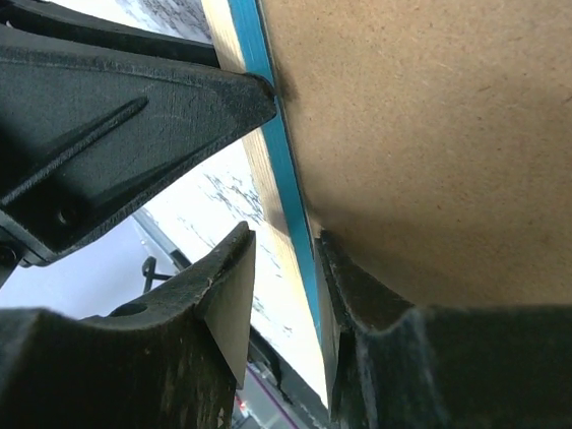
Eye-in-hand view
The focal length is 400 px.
1. Estimate the left/right move needed to align the gripper with the brown backing board @ 449,70. In cm, please.
3.5 centimetres to the right.
